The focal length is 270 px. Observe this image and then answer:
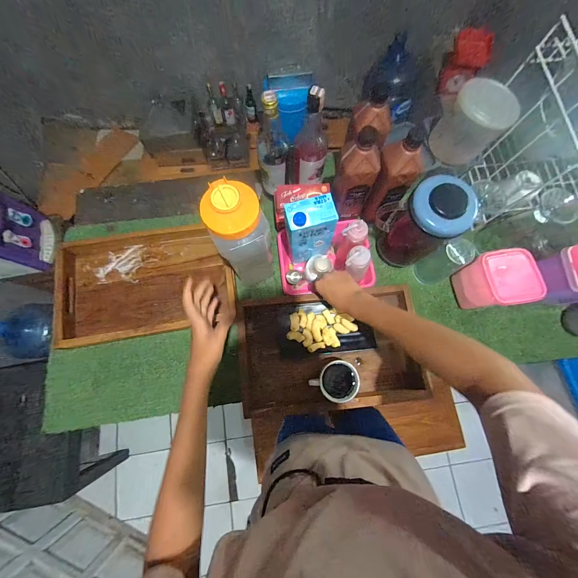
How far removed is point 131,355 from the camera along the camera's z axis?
63.2cm

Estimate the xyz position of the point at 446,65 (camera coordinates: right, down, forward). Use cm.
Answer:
(80.3, -114.1, 135.1)

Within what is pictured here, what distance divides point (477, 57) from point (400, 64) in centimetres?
36.7

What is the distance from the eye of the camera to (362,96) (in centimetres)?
158.8

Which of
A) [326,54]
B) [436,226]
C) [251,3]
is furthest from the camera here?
[326,54]

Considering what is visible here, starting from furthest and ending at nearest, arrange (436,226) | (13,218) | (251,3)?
(251,3) > (13,218) > (436,226)

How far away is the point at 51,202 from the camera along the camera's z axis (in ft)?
5.652

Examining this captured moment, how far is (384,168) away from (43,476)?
1.776m

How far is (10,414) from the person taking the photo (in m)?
1.173

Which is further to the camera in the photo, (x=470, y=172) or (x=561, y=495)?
(x=470, y=172)

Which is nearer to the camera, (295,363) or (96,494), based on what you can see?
(295,363)

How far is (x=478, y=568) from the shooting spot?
19.7cm

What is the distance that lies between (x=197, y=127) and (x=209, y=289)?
4.882ft

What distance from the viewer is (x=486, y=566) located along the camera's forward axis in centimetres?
19.6

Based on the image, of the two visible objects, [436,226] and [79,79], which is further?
[79,79]

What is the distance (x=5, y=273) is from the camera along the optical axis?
1.136 metres

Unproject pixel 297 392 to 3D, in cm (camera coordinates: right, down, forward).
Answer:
(1.9, 23.8, 61.0)

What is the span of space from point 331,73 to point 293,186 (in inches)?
53.68

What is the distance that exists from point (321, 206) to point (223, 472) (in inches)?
61.97

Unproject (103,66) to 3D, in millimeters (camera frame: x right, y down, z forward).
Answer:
(-1119, -1341, 1601)

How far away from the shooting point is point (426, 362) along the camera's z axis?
0.367 metres

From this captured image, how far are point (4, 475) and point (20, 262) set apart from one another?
2.973ft

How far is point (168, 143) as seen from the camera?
1.631 metres
